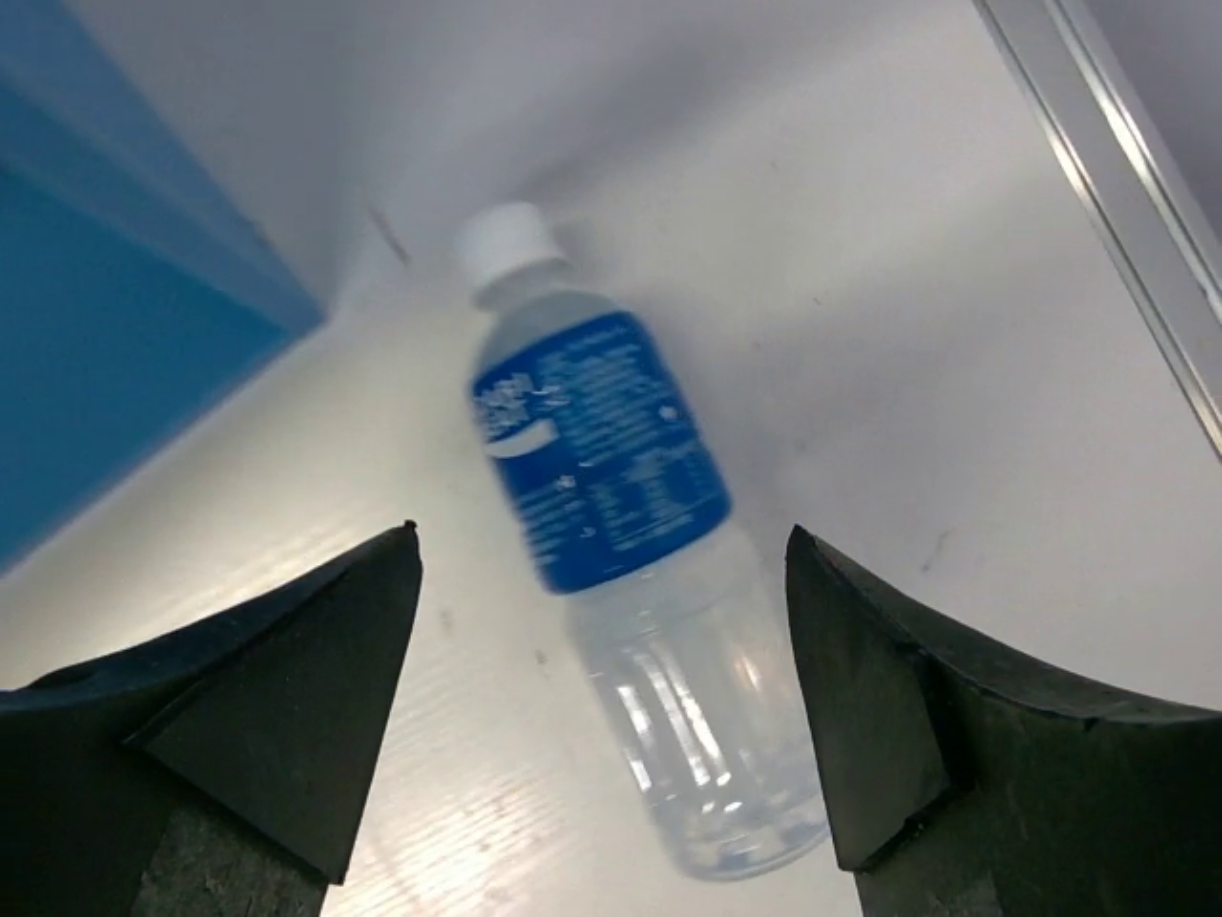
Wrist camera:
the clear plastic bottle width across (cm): 5.9
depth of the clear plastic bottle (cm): 21.0
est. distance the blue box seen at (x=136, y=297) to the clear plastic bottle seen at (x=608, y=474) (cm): 16.8
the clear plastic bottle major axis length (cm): 25.8
